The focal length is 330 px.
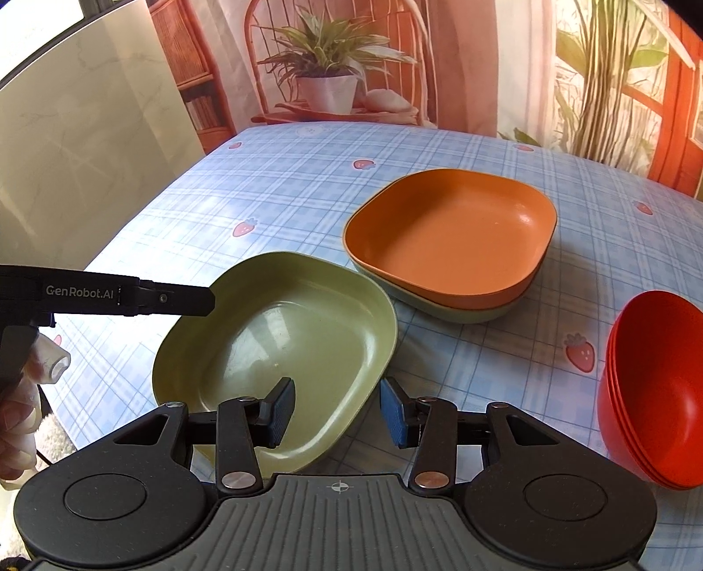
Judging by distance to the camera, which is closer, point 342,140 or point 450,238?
point 450,238

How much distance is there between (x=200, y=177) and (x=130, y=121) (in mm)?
704

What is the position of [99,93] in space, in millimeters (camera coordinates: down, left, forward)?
(-664, 745, 642)

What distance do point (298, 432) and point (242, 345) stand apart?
0.070 meters

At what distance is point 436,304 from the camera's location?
0.626ft

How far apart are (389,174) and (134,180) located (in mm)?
996

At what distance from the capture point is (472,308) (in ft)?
0.597

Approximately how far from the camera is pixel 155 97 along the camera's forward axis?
2.573 feet

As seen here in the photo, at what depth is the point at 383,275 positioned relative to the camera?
19.5 centimetres

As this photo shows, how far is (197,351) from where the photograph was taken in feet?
0.629

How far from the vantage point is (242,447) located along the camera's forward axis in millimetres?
68

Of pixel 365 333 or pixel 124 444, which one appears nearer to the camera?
pixel 124 444

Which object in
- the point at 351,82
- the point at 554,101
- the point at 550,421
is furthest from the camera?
the point at 351,82

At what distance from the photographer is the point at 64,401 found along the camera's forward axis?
0.784 feet

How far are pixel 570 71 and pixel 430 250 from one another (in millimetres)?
420

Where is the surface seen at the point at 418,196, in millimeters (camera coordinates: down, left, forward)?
(-101, -72, 283)

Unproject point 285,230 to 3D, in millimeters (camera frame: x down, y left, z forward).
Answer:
(-77, 54, 318)

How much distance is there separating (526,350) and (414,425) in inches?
5.82

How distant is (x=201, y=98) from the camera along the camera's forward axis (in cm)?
73.2

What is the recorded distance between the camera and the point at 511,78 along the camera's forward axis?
37.7cm

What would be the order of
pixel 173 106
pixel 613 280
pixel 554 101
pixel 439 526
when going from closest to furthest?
pixel 439 526
pixel 613 280
pixel 554 101
pixel 173 106

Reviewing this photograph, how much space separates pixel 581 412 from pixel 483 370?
0.074 metres

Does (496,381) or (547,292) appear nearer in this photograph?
(496,381)
